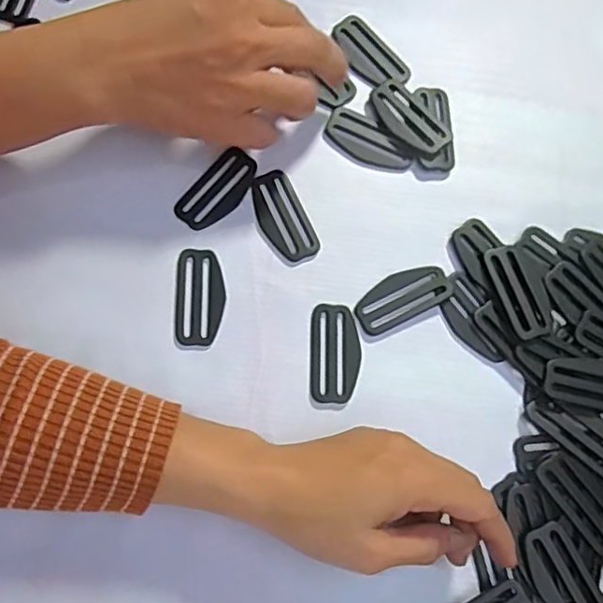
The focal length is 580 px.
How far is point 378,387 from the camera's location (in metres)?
0.346

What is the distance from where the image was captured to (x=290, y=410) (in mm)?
333

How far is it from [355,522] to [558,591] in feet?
0.446

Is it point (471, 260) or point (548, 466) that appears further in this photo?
point (471, 260)

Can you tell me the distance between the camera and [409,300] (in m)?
0.362

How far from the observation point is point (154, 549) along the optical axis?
0.300 m

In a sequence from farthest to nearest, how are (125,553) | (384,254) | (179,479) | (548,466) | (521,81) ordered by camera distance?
1. (521,81)
2. (384,254)
3. (548,466)
4. (125,553)
5. (179,479)

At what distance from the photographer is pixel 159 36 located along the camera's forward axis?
0.976 ft

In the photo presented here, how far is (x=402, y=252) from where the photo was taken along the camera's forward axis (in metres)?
0.371

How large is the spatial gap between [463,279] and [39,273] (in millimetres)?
259

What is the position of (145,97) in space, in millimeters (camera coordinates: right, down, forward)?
(-83, -105, 308)

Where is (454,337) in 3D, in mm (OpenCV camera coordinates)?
(91, 23, 363)

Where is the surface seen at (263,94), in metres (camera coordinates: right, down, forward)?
(-0.022, -0.109, 0.323)

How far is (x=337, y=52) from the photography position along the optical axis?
13.80 inches

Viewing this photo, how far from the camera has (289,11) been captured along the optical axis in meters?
0.329

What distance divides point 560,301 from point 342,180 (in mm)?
151

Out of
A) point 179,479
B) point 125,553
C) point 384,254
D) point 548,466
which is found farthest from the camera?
point 384,254

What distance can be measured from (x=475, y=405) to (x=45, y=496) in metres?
0.245

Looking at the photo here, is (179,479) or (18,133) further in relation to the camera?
(18,133)

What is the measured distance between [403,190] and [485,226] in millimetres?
56

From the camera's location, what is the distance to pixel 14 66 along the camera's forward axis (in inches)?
11.38

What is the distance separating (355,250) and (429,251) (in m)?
0.045
